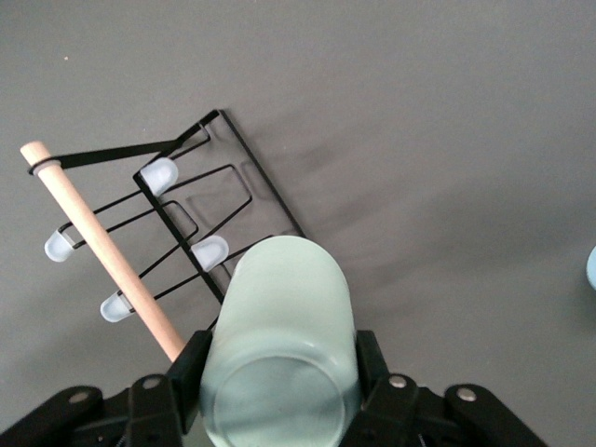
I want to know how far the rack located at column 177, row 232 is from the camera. 41.8cm
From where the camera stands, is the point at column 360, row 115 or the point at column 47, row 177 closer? the point at column 47, row 177
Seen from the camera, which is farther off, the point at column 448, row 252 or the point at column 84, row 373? the point at column 84, row 373
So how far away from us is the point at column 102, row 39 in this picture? 37.4cm
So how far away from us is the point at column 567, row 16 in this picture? 29.9cm
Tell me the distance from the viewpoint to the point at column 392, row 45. 32.8cm
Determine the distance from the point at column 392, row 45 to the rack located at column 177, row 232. 30.0cm
